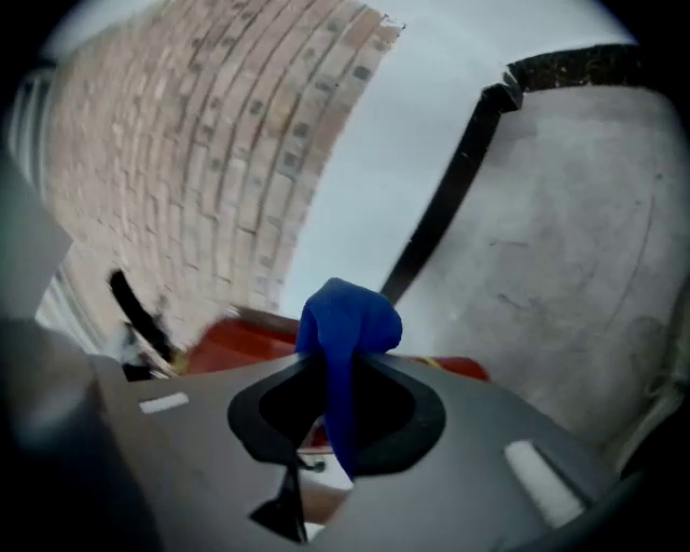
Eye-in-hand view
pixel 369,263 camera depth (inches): 17
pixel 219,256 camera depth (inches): 17
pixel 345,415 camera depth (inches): 4
